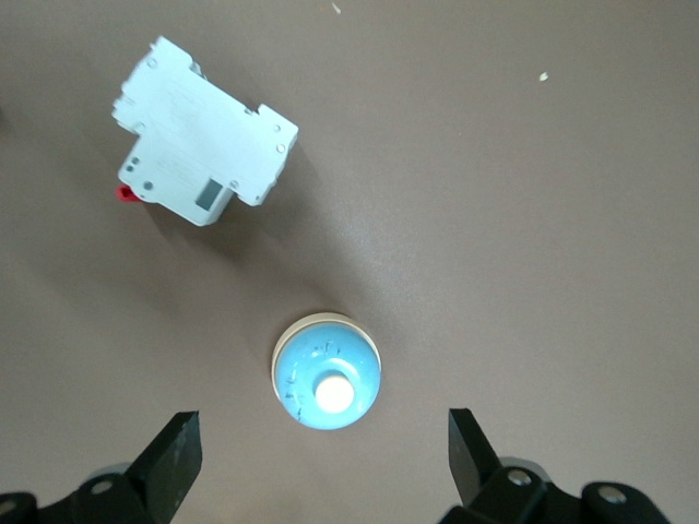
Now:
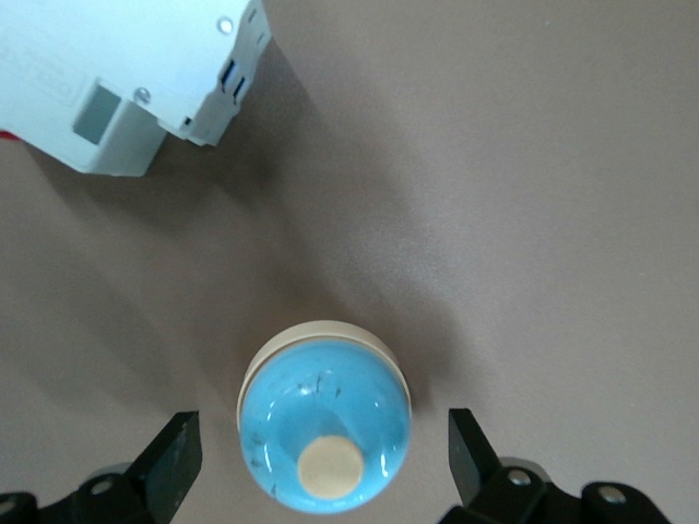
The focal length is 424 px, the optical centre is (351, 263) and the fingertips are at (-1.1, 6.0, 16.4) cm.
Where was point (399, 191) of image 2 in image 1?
[372, 232]
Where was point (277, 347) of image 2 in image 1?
[299, 328]
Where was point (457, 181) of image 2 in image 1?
[408, 226]
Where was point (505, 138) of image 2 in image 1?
[437, 200]
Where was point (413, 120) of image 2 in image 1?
[381, 189]
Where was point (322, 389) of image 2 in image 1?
[329, 349]
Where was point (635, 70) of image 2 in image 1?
[513, 160]
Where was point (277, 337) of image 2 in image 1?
[297, 323]
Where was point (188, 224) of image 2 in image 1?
[242, 251]
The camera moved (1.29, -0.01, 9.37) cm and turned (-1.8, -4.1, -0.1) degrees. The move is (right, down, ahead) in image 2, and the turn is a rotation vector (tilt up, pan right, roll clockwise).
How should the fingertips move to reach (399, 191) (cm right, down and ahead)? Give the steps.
In image 1: (372, 232)
Lens distortion: small
Corrected for the turn = (372, 232) rotated by (1.8, 4.1, 0.1) degrees = (403, 218)
Shift in y = 218 − 191 = 27 px
Pixels from centre = 218 − 263 = -45 px
Depth = (focal length × move down − pixels from centre × move ahead) / shift = (424 × (-0.01) − (-45) × 9.37) / 27 = (-4.24 − (-421.65)) / 27 = 417.41 / 27 = 15.5 cm
Right of the camera = (x − centre x) × depth / focal length = (399 − 351) × 15.5 / 424 = 1.8 cm
Down from the camera = (y − centre y) × depth / focal length = (191 − 263) × 15.5 / 424 = -2.6 cm
Offset = (right, down, depth) − fingertips = (1.8, -2.6, 15.5) − (-1.1, 6.0, 16.4) = (2.9, -8.6, -0.9) cm
Between the fingers? no
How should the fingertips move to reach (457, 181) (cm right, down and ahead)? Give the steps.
In image 1: (408, 226)
Lens distortion: small
Corrected for the turn = (408, 226) rotated by (1.8, 4.1, 0.1) degrees = (440, 212)
Shift in y = 212 − 181 = 31 px
Pixels from centre = 212 − 263 = -51 px
Depth = (focal length × move down − pixels from centre × move ahead) / shift = (424 × (-0.01) − (-51) × 9.37) / 31 = (-4.24 − (-477.87)) / 31 = 473.63 / 31 = 15.3 cm
Right of the camera = (x − centre x) × depth / focal length = (457 − 351) × 15.3 / 424 = 3.8 cm
Down from the camera = (y − centre y) × depth / focal length = (181 − 263) × 15.3 / 424 = -3.0 cm
Offset = (right, down, depth) − fingertips = (3.8, -3.0, 15.3) − (-1.1, 6.0, 16.4) = (4.9, -9.0, -1.1) cm
Between the fingers? no
